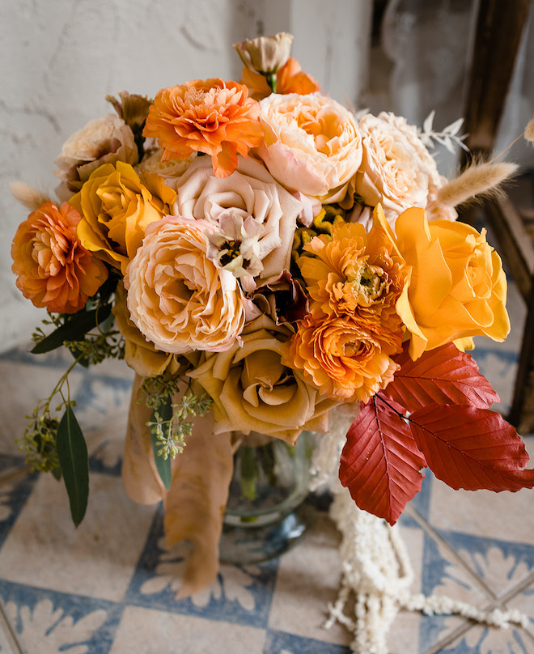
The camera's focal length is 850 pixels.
whether the surface at (6,60) is farther from the viewer than the seeded eucalyptus sprig near (45,418) Answer: Yes
Is the blush pink garden rose near (183,290) less than 30 cm away from where the picture was taken? Answer: No
The glass vase is how far from the camera? Reply in plain English. Answer: In this image, the depth of the glass vase is roughly 69 cm.
dist the blush pink garden rose near (183,290) to the glass vase near (266,498)? Reply in plain English. Answer: A string stretched from the blush pink garden rose near (183,290) to the glass vase near (266,498) would measure 27 cm.
I'd like the distance from the camera to the surface at (496,552). Reply in plain English. Answer: The z-distance from the camera to the surface at (496,552) is 70 cm.
Which is at less depth: the surface at (412,444) or the surface at (474,518)? Reply in plain English. Answer: Of the surface at (412,444) and the surface at (474,518), nearest the camera position is the surface at (412,444).
depth from camera for the red leaf near (381,460)
Reply in plain English. Answer: The red leaf near (381,460) lies at roughly 49 cm from the camera.
